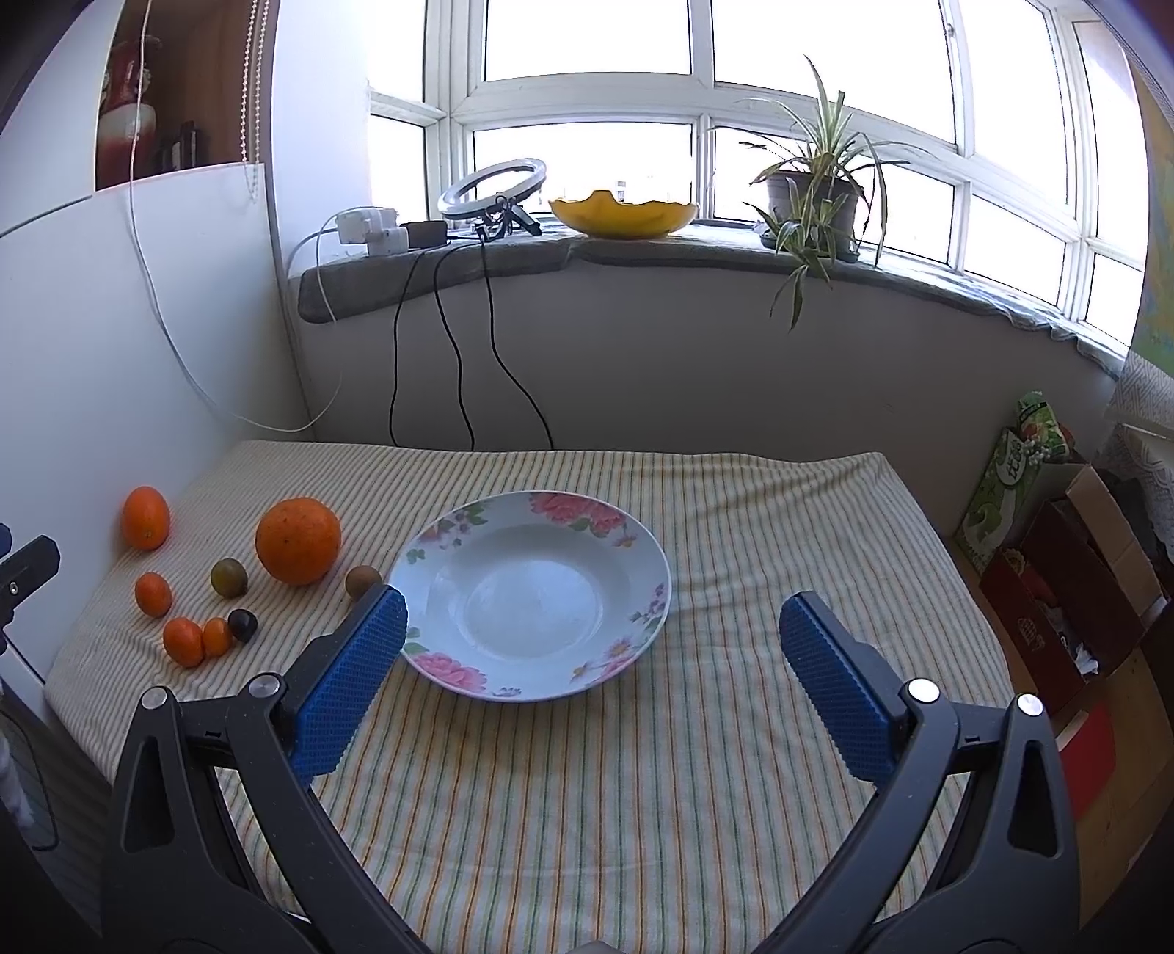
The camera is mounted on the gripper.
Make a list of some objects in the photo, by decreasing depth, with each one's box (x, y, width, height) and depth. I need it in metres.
1. ring light: [437, 159, 110, 61]; 0.796 m
2. white power adapter: [336, 207, 73, 49]; 0.500 m
3. yellow bowl: [550, 190, 148, 49]; 0.463 m
4. potted spider plant: [742, 57, 164, 271]; 0.379 m
5. white floral plate: [387, 492, 284, 210]; 0.288 m
6. brown round fruit: [345, 565, 37, 36]; 0.277 m
7. large orange fruit: [255, 498, 86, 88]; 0.268 m
8. green round fruit: [211, 558, 37, 41]; 0.265 m
9. black round fruit: [227, 608, 31, 36]; 0.231 m

